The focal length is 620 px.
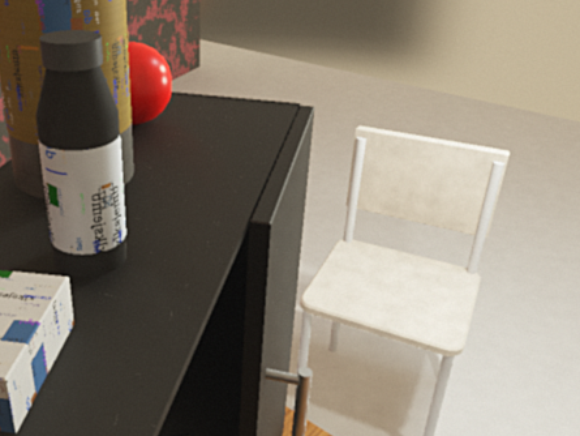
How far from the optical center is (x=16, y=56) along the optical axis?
1.196ft

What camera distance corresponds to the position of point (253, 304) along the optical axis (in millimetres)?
435

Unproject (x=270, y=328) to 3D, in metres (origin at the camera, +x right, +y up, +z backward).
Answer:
(-0.016, -0.085, -0.486)

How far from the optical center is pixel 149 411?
0.834 ft

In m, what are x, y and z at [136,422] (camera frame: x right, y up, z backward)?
(-0.063, -0.083, -0.249)

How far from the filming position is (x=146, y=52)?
0.512 m

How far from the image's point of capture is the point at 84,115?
0.958 ft

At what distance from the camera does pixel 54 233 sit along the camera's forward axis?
1.067 feet

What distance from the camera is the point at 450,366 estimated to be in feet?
5.587

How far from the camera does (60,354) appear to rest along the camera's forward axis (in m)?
0.278

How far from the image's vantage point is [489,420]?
6.900 ft
